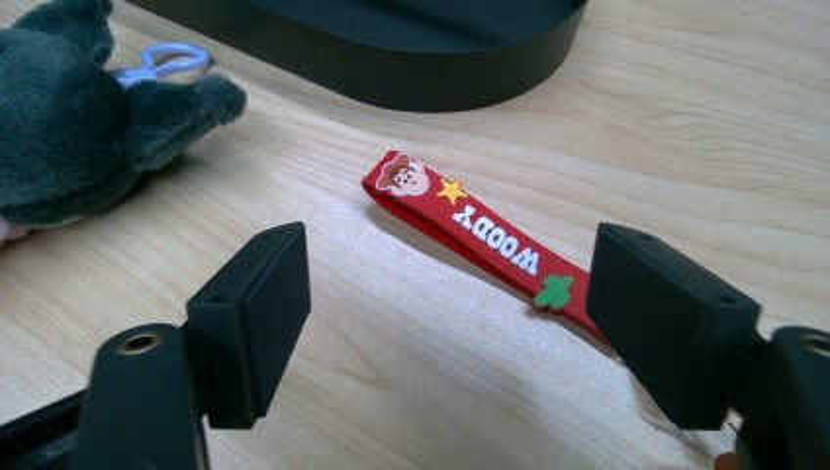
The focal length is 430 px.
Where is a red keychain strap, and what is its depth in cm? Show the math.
Pixel: (427, 200)
Edges: (480, 266), (508, 224)
Size in pixels = √((508 - 480)² + (266 - 224)²) = 50 px
Actual size ≈ 1.7 cm
Depth = focal length · actual size / size in pixels = 430 · 1.7 / 50 = 14.6 cm
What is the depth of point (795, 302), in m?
0.14
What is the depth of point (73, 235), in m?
0.15
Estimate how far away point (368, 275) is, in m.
0.14
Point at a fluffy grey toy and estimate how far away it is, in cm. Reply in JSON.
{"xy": [91, 132], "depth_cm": 13.0}
